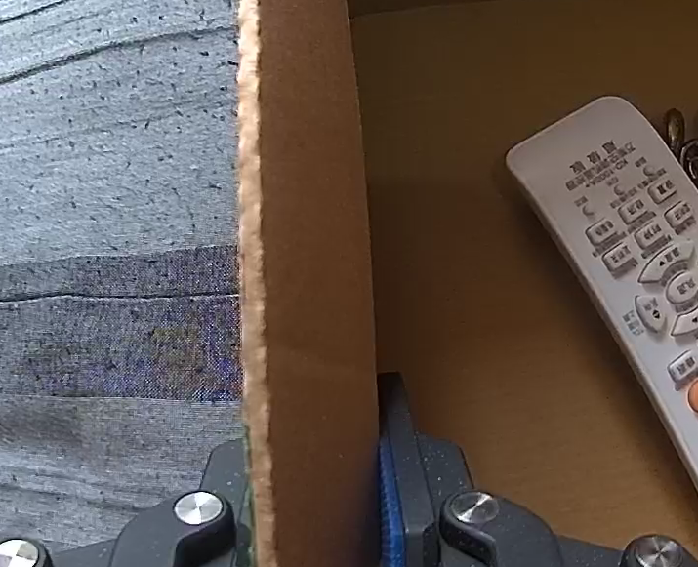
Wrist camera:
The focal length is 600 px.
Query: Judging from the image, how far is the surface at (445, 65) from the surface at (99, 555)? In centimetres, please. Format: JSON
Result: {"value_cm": 19.3}
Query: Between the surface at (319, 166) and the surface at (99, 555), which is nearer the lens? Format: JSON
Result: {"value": "surface at (99, 555)"}
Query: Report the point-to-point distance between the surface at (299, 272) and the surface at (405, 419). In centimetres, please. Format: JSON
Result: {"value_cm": 3.8}
